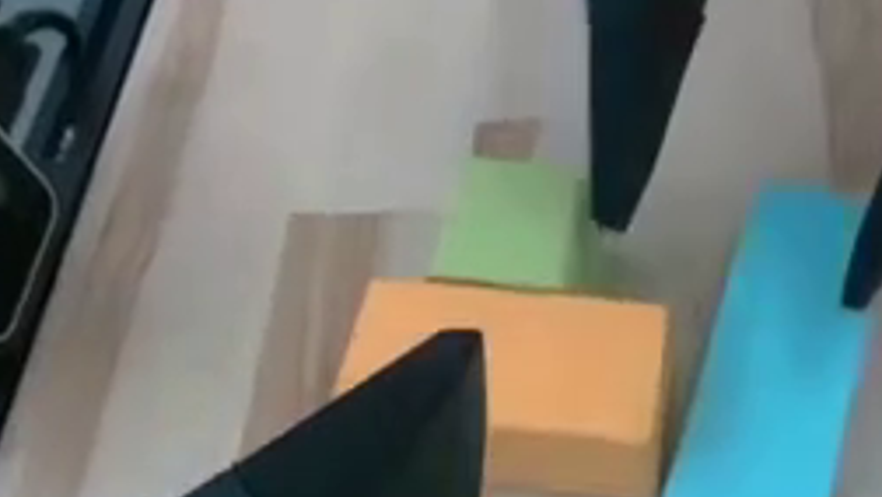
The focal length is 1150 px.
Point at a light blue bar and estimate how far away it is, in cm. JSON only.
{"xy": [754, 400], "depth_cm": 22.2}
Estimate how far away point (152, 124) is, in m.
0.299
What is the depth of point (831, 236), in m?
0.243
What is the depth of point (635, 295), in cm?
25.6
